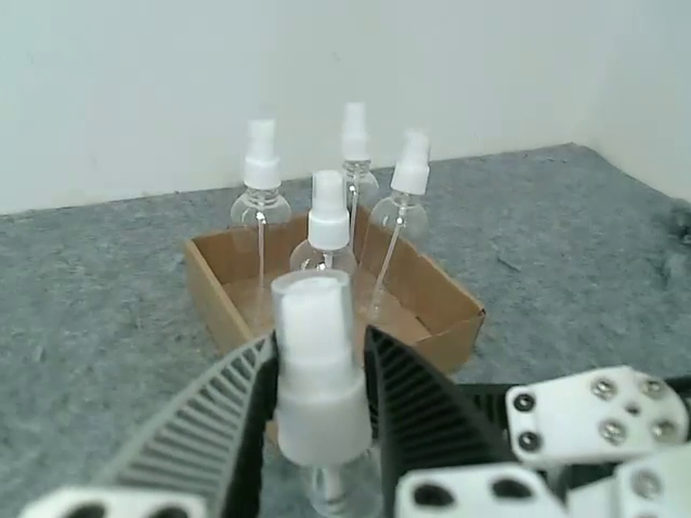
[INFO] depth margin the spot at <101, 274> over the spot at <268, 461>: 10.5 cm
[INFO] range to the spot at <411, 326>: 37.1 cm
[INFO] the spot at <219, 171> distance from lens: 49.3 cm
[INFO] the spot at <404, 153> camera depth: 31.4 cm
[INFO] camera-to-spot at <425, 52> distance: 53.3 cm
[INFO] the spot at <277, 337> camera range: 12.2 cm
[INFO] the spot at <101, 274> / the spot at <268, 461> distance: 20.4 cm
